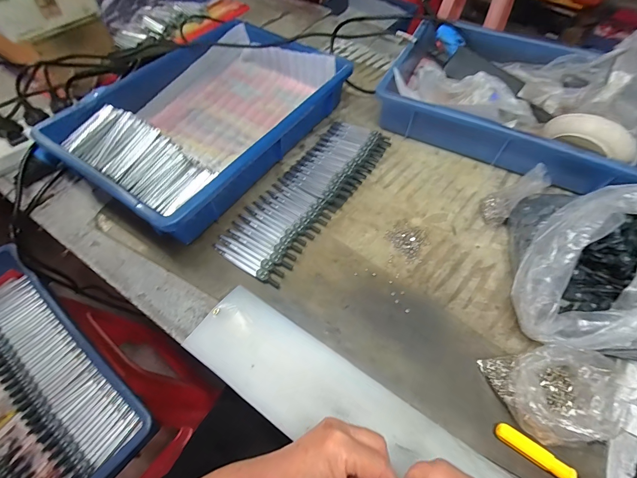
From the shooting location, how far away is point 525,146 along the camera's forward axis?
1.501 ft

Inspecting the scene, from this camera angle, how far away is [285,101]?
0.58m

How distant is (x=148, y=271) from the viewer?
40.4 cm

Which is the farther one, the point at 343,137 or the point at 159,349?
the point at 159,349

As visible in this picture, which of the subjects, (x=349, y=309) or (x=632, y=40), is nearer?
(x=349, y=309)

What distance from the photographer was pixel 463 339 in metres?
0.37

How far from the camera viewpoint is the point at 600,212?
358 mm

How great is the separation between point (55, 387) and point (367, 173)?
0.56m

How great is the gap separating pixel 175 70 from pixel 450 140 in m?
0.49

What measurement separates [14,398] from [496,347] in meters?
0.66

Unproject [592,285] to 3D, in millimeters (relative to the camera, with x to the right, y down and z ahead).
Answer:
(343, 58, 389)

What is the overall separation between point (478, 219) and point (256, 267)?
0.33m

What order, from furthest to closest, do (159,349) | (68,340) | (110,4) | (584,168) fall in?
1. (159,349)
2. (110,4)
3. (68,340)
4. (584,168)

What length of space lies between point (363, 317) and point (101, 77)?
0.64 meters

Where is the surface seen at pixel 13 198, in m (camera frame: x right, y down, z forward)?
(-0.417, -0.056, 0.426)

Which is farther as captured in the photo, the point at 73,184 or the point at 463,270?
the point at 73,184

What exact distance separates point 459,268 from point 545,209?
5.39 inches

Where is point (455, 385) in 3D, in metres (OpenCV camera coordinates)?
(0.151, 0.162, 0.342)

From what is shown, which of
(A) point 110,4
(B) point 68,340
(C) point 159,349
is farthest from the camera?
(C) point 159,349

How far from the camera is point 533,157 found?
46.5 centimetres

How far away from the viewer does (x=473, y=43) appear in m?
0.58

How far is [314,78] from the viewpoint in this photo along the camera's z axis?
1.901 ft

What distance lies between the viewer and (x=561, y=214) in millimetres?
385
